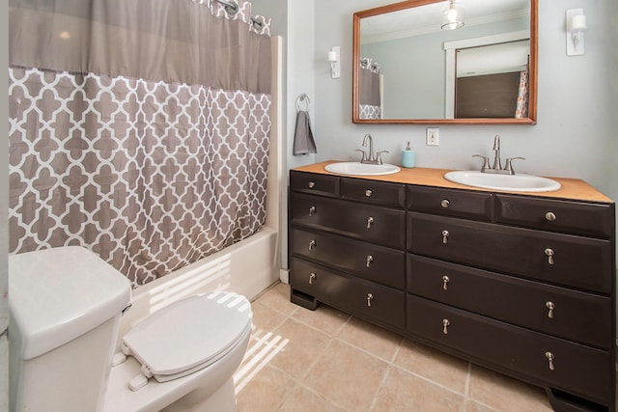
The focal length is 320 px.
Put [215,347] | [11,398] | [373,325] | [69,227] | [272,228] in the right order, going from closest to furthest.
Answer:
[11,398]
[215,347]
[69,227]
[373,325]
[272,228]

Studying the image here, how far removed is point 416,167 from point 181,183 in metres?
1.44

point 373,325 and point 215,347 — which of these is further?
point 373,325

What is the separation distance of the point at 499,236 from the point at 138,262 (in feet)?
5.52

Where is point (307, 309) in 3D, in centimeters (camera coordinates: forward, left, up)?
(214, 1, -69)

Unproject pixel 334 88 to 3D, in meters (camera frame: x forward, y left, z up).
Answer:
(2.40, -0.19, 0.88)

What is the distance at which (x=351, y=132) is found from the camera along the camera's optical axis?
7.74ft

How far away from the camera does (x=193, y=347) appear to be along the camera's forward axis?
1079 mm

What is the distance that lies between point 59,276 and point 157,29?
4.10 feet

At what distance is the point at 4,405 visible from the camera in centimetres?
36

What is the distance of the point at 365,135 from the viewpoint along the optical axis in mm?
2271

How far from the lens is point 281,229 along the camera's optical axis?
2.40m

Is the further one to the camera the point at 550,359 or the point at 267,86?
the point at 267,86

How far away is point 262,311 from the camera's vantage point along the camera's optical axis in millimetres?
2107

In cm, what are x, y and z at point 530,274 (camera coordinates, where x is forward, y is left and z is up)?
(134, -92, -29)

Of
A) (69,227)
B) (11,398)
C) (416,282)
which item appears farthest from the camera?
(416,282)

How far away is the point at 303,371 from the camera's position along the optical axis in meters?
1.60

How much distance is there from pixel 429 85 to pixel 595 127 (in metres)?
0.86

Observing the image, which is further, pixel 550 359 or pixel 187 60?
pixel 187 60

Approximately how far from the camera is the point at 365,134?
7.51ft

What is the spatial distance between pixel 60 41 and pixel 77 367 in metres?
1.17

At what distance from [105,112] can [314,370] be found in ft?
4.99

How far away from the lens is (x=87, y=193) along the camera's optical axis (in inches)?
52.7
